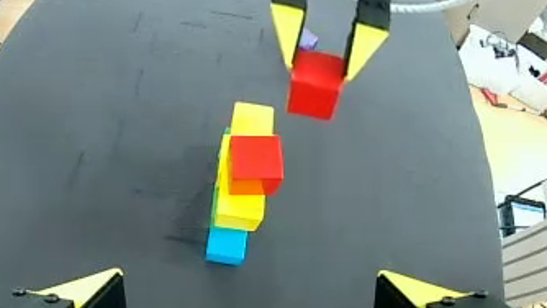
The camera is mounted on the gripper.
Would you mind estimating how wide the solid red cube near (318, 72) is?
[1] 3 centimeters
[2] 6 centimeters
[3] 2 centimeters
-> [1]
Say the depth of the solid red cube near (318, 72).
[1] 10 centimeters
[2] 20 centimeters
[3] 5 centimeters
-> [2]
